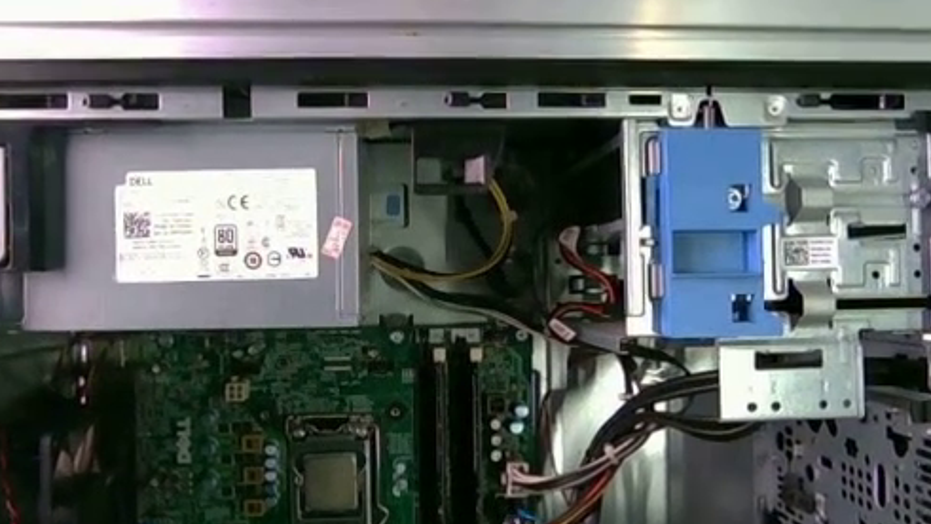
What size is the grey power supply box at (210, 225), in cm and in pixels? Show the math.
Actual span ≈ 11.2 cm
Edges: (66, 227), (358, 223)
Span in pixels = √((358 − 66)² + (227 − 223)²) = 292 px
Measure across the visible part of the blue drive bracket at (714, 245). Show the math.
Actual span ≈ 8.2 cm
Edges: (710, 129), (718, 339)
Span in pixels = √((718 − 710)² + (339 − 129)²) = 210 px
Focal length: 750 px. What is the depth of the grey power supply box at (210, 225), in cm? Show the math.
Depth = focal length × actual span ÷ span in pixels = 750 × 11.2 ÷ 292 = 28.8 cm
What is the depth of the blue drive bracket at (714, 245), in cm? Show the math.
Depth = focal length × actual span ÷ span in pixels = 750 × 8.2 ÷ 210 = 29.3 cm
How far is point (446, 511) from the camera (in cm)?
43.1
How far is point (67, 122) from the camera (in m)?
0.281
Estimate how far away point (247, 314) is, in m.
0.292
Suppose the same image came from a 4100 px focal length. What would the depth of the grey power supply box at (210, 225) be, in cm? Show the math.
Depth = focal length × actual span ÷ span in pixels = 4100 × 11.2 ÷ 292 = 157.3 cm
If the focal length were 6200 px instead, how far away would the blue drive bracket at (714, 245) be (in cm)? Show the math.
Depth = focal length × actual span ÷ span in pixels = 6200 × 8.2 ÷ 210 = 242.1 cm
